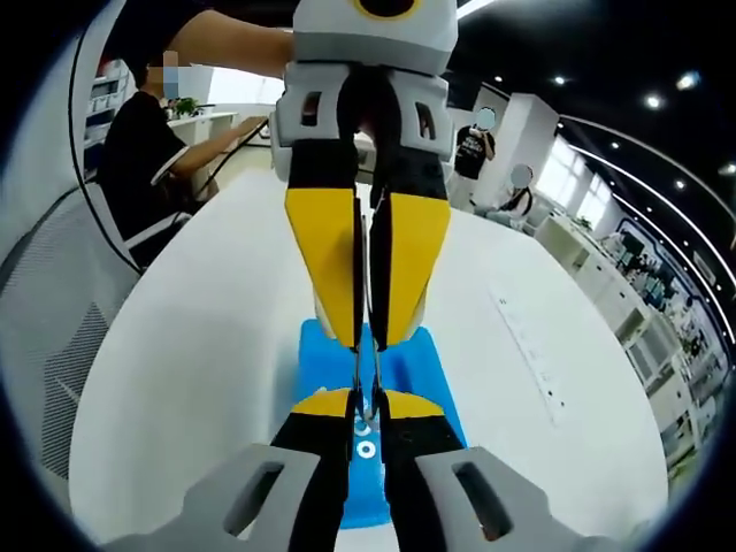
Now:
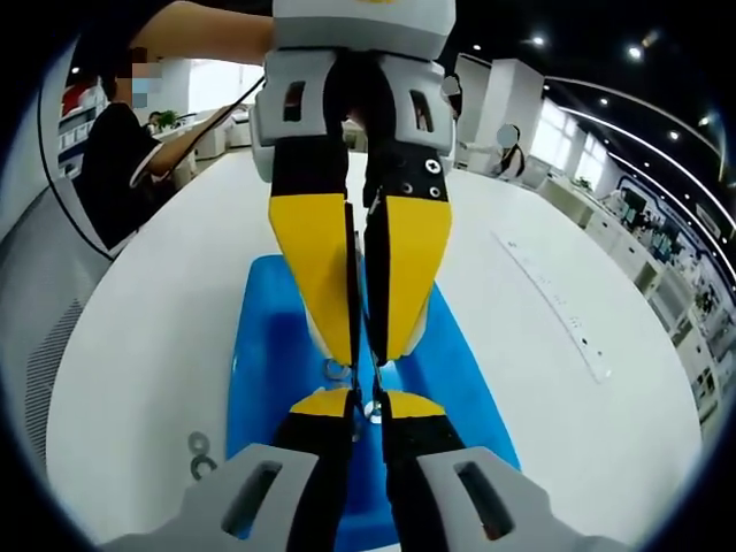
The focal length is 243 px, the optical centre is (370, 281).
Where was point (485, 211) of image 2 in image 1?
[484, 261]
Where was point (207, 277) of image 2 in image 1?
[243, 310]
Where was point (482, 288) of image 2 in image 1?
[469, 341]
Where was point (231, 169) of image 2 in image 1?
[254, 185]
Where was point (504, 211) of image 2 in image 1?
[500, 261]
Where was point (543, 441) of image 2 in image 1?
hidden
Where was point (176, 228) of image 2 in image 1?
[205, 248]
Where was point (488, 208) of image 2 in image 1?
[486, 258]
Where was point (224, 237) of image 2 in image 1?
[255, 269]
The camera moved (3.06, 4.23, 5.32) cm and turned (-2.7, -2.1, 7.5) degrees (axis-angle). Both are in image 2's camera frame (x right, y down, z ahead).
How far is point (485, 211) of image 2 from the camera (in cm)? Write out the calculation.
Same point in image 1: (484, 261)
Lens distortion: too large to triangulate
Estimated depth ≈ 45.3 cm
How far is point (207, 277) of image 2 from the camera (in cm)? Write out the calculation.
Same point in image 1: (243, 310)
Lens distortion: too large to triangulate
Estimated depth ≈ 20.0 cm
